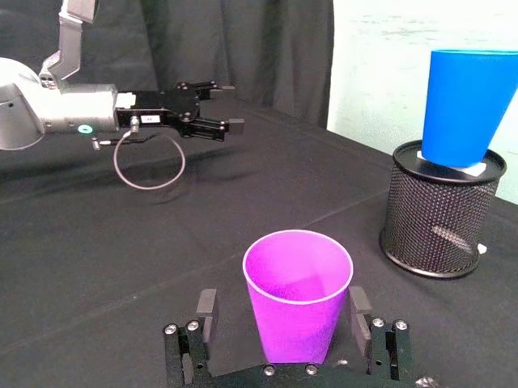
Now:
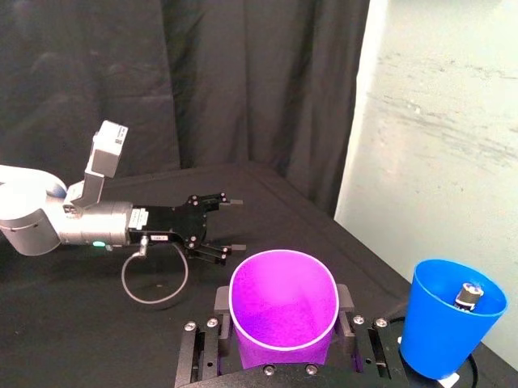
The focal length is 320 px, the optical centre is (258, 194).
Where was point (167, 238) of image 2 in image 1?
[158, 119]
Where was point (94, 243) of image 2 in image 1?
[80, 128]
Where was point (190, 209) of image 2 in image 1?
[180, 93]
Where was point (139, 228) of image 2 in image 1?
[128, 107]
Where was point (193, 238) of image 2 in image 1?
[187, 114]
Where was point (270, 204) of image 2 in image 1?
[260, 125]
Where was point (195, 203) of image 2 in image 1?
[185, 88]
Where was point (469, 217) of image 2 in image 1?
hidden
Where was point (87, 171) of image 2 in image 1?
[62, 15]
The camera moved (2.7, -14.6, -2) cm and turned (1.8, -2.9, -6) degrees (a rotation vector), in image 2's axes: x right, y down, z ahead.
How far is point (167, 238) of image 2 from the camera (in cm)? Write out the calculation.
Match in image 1: (158, 119)
Lens distortion: small
Corrected for the turn = (158, 119) rotated by (-1.8, 2.9, 6) degrees = (184, 121)
Disparity in y = 121 - 238 = -117 px
Pixels from centre = 121 - 194 = -73 px
Depth = (focal length · move down - pixels from centre · move ahead) / disparity = (320 · (-14.6) - (-73) · (-2)) / (-117) = (-4672 - 146) / (-117) = -4818 / (-117) = 41.2 cm
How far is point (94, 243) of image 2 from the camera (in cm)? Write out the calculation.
Match in image 1: (80, 128)
Lens distortion: small
Corrected for the turn = (80, 128) rotated by (-1.8, 2.9, 6) degrees = (109, 123)
Disparity in y = 123 - 243 = -120 px
Pixels from centre = 123 - 194 = -71 px
Depth = (focal length · move down - pixels from centre · move ahead) / disparity = (320 · (-14.6) - (-71) · (-2)) / (-120) = (-4672 - 142) / (-120) = -4814 / (-120) = 40.1 cm
